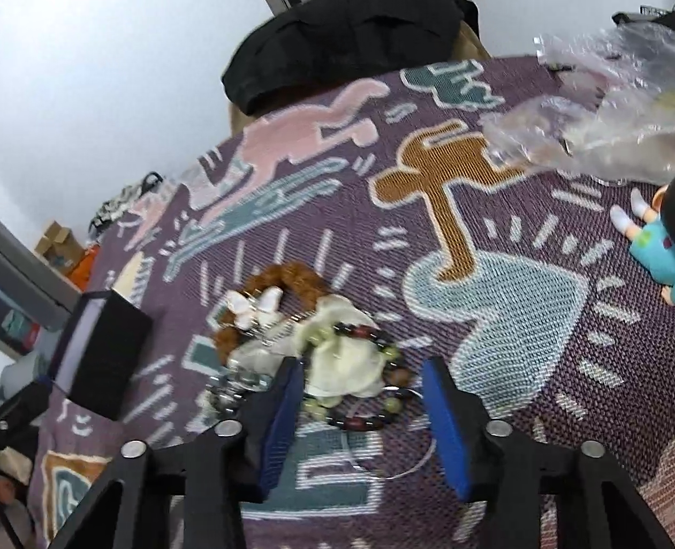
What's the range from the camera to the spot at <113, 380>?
9.7 inches

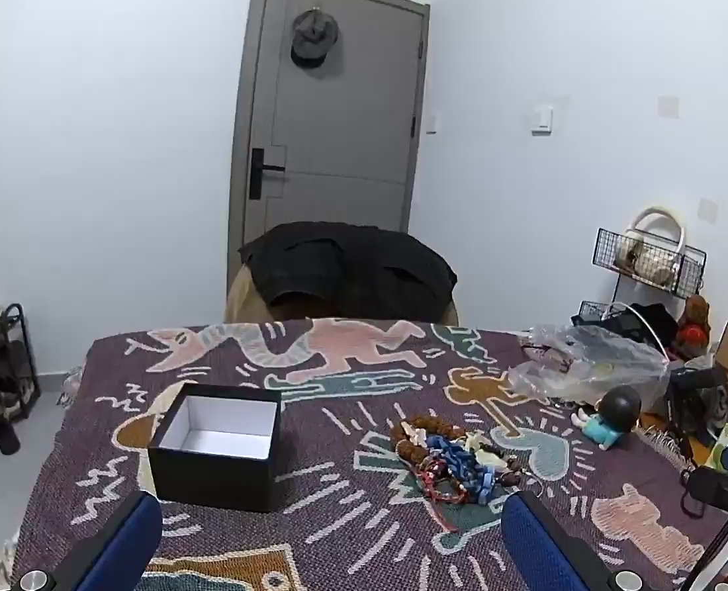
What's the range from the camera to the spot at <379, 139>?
73.8 inches

